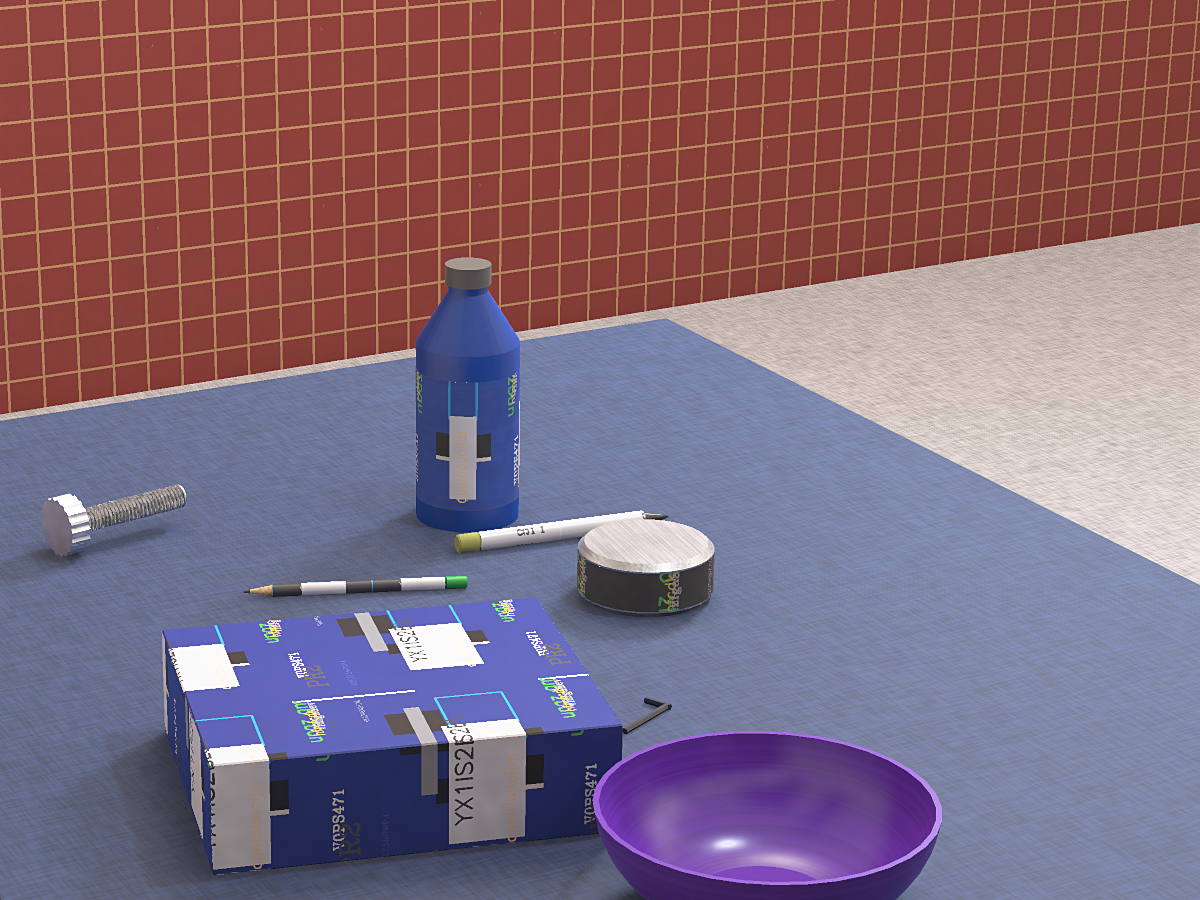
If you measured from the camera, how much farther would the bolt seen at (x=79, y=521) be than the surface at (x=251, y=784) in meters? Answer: around 0.40 m
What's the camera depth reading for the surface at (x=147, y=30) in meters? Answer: around 4.63 m
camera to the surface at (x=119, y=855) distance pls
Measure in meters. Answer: around 1.56 m
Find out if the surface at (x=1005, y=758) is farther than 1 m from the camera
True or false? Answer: true
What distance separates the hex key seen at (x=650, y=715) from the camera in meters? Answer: around 1.73 m
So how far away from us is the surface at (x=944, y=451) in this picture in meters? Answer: around 4.60 m
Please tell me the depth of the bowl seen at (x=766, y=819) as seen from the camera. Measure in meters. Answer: around 1.57 m
